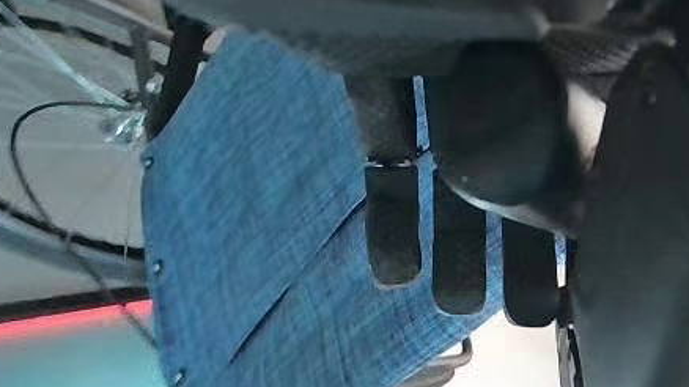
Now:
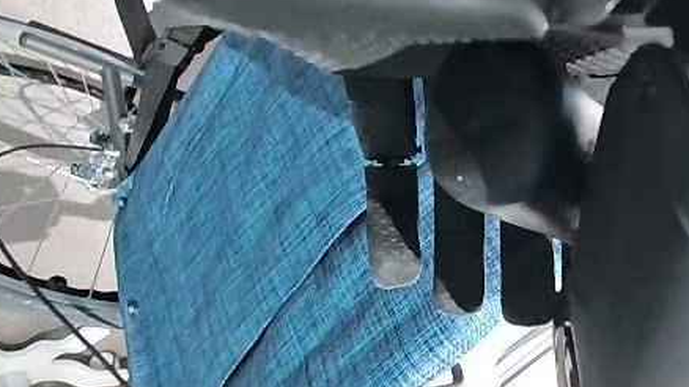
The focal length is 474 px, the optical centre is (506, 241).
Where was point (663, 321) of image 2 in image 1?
on the gripper
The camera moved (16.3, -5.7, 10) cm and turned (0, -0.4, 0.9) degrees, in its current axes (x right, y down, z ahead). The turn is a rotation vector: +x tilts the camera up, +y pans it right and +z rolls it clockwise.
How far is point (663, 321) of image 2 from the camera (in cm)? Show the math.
In image 1: it moves with the camera, so can't triangulate
Estimated depth ≈ 6.0 cm
